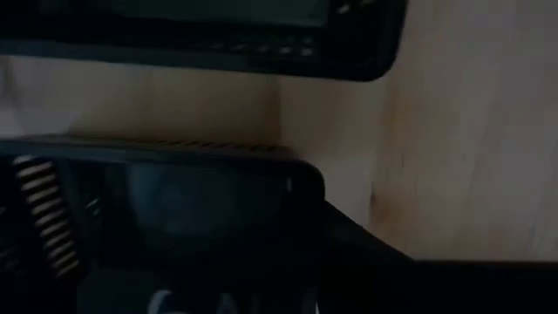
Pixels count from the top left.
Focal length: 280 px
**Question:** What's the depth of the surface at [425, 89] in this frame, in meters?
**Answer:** It's about 0.125 meters away.

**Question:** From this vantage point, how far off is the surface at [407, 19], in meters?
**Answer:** Estimated at 0.116 meters.

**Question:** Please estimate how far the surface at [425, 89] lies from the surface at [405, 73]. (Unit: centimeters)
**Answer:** About 1.2 centimeters apart.

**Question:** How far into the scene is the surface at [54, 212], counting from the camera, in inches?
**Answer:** Close to 5.8 inches.

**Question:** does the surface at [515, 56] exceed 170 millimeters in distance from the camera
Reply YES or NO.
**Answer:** NO.

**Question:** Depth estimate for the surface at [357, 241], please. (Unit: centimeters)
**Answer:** Looks like 6.9 centimeters.

